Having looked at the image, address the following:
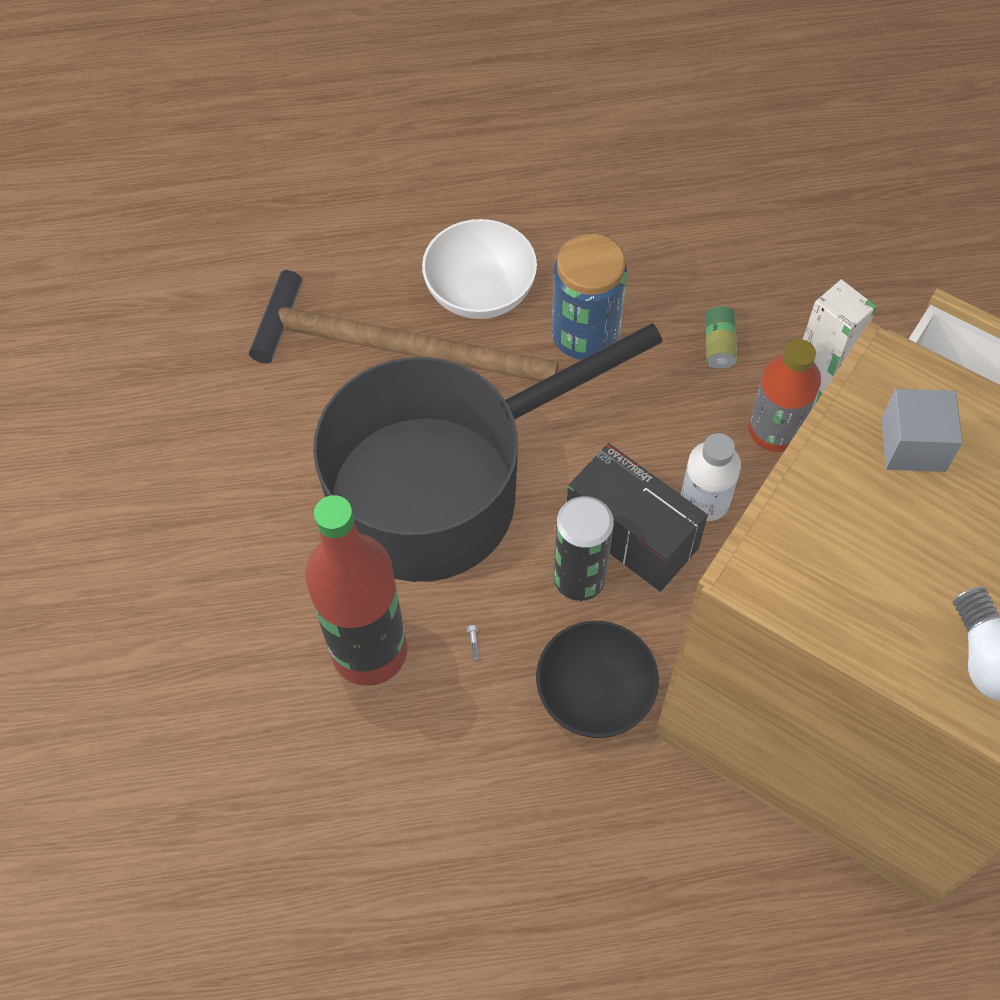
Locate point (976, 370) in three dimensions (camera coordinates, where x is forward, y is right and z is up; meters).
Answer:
(1.375, 0.479, 0.130)

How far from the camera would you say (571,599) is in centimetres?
137.5

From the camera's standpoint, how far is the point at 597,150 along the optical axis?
1.650 metres

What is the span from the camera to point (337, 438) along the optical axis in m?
1.408

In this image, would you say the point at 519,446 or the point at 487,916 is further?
the point at 519,446

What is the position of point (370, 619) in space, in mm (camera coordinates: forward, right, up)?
(1201, -114, -105)

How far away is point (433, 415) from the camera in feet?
4.818

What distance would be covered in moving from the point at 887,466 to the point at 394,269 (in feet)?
2.351

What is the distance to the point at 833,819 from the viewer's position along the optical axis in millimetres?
1209

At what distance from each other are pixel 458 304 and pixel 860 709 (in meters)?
0.727

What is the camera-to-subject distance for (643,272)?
5.137 feet

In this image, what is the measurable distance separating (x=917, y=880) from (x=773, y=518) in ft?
1.319

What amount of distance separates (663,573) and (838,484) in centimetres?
33.0

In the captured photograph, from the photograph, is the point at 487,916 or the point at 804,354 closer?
the point at 487,916

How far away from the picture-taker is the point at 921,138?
1653 mm

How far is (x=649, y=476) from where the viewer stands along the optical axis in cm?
135.4

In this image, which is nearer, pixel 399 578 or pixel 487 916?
pixel 487 916

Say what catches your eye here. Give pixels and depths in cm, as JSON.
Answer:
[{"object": "can", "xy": [582, 548], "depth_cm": 126.5}]
